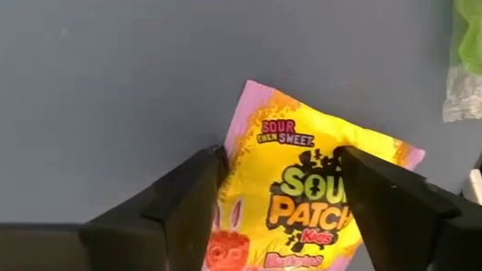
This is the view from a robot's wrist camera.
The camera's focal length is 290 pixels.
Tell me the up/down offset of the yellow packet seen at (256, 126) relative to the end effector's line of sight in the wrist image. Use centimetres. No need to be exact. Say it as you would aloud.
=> up: two centimetres
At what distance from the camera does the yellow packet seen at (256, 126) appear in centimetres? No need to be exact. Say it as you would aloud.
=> ten centimetres
